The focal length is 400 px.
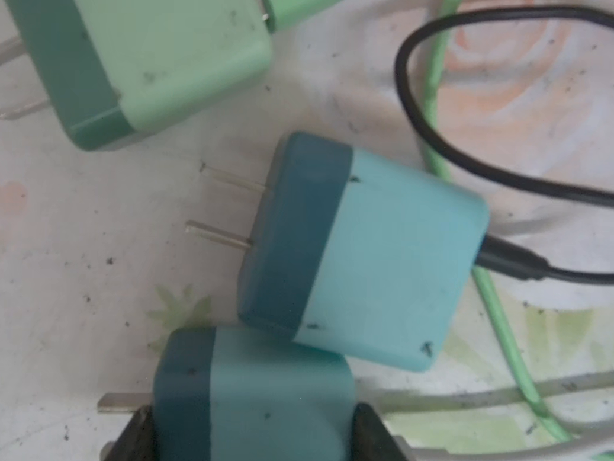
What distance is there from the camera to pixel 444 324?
91 mm

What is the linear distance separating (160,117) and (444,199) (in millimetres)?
60

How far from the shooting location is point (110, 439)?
4.45 inches

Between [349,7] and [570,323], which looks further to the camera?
[570,323]

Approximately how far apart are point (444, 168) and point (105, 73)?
85mm

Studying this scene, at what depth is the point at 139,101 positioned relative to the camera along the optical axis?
0.238 feet

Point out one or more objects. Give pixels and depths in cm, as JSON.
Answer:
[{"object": "teal plug", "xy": [254, 396], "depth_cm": 8.4}]

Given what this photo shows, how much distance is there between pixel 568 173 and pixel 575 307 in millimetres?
35

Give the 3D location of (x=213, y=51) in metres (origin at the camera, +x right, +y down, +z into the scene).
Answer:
(-0.018, -0.032, 0.073)

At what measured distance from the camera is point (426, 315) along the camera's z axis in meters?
0.090

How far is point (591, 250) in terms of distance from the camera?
12.1cm

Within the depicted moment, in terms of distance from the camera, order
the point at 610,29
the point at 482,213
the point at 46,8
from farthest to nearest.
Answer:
1. the point at 610,29
2. the point at 482,213
3. the point at 46,8

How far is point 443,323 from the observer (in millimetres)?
91

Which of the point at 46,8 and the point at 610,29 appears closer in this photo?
the point at 46,8

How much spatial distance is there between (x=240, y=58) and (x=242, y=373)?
0.060 m

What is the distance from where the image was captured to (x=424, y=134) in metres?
0.104

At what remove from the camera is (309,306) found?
3.32 inches

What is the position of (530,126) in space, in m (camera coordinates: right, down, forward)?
(0.057, -0.026, 0.112)
